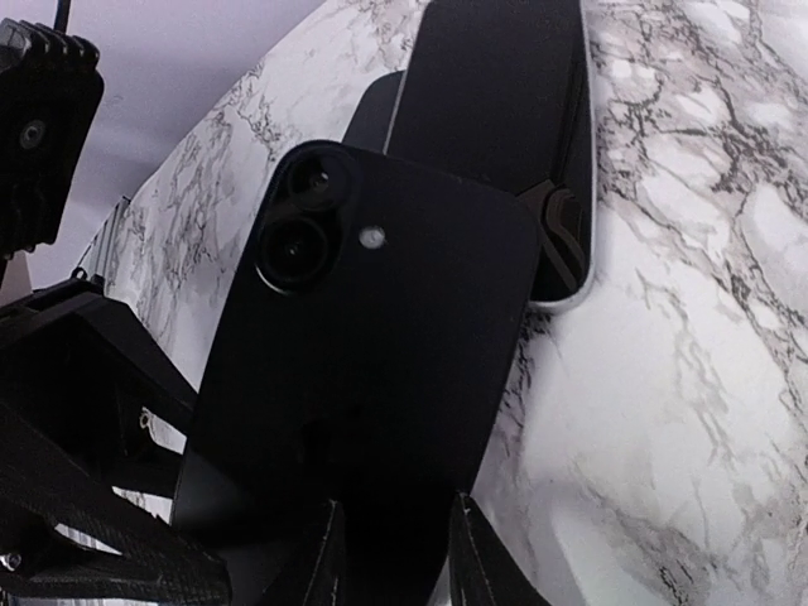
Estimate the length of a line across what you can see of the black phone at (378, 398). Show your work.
True span ≈ 6.9 cm
Edge pixels: (212, 351), (490, 431)
Span in the image = √((490 - 212)² + (431 - 351)²) = 289 px
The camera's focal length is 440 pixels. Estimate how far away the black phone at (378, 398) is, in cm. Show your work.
Distance = focal length · true span / span in the image = 440 · 6.9 / 289 = 10.5 cm
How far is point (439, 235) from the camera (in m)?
0.10
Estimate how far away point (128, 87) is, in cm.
35.1
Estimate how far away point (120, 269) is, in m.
0.34
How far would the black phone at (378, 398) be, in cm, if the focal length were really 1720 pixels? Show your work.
Distance = focal length · true span / span in the image = 1720 · 6.9 / 289 = 41.1 cm
